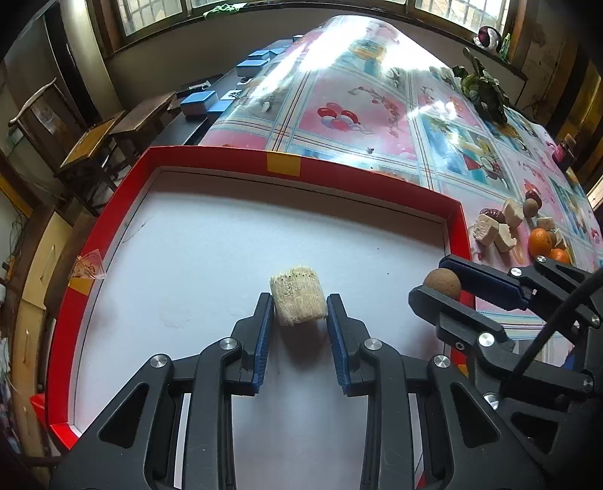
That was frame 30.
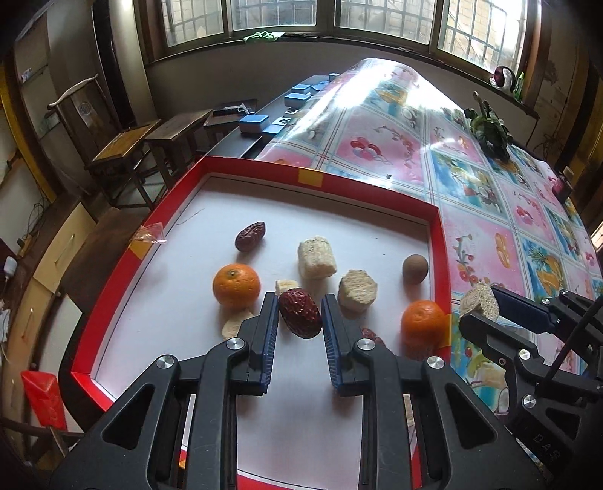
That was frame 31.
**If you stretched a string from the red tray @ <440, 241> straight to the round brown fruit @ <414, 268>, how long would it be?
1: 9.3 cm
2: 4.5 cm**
2

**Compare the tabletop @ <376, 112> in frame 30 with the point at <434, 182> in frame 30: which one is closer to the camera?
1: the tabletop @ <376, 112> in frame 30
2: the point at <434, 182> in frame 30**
2

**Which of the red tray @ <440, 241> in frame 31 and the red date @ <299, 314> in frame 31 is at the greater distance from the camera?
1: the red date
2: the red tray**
2

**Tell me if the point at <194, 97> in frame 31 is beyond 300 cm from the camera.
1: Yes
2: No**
2

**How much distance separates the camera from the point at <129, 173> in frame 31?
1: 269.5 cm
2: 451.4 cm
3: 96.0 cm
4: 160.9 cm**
3

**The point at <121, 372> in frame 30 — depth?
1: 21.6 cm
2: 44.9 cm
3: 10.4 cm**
3

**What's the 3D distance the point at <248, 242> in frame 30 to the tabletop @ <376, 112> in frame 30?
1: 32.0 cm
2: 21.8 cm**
2

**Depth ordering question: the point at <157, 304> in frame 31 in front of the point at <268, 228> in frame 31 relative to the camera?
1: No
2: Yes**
2

